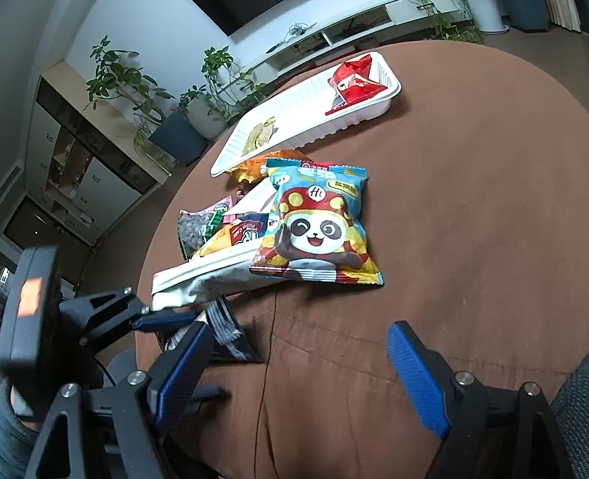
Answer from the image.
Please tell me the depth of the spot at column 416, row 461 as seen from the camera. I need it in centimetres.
8.8 centimetres

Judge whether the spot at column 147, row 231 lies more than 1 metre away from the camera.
yep

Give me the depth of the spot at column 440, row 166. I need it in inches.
7.3 inches

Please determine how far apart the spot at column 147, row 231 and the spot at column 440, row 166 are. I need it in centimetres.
257.1 centimetres

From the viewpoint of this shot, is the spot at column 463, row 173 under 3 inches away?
nope

